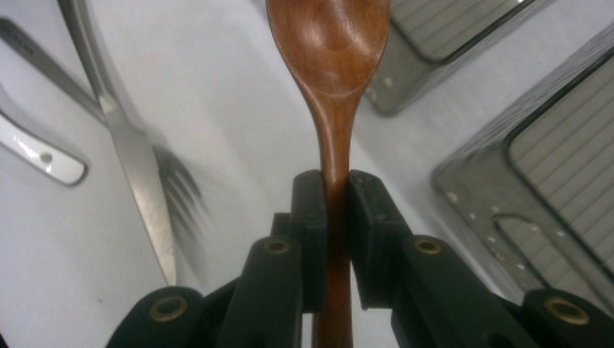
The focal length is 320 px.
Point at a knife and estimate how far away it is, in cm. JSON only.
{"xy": [133, 145], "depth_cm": 19.0}
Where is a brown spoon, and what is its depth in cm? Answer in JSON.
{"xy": [326, 47], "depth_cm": 8.2}
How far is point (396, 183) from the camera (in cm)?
20.3
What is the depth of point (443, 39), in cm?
13.4
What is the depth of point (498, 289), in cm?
19.6
